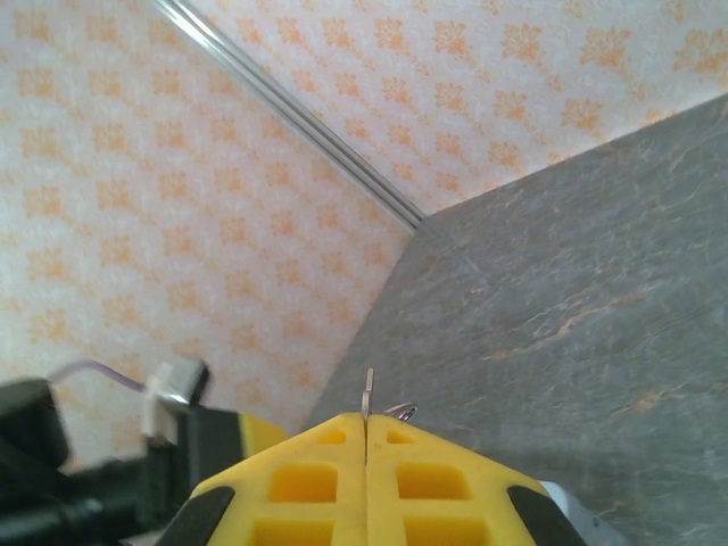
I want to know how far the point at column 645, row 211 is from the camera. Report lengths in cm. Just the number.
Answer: 42.9
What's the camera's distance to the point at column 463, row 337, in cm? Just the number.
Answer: 53.7
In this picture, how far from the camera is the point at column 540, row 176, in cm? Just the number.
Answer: 63.3
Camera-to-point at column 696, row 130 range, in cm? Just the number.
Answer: 44.3
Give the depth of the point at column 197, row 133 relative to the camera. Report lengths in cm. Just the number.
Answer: 78.5
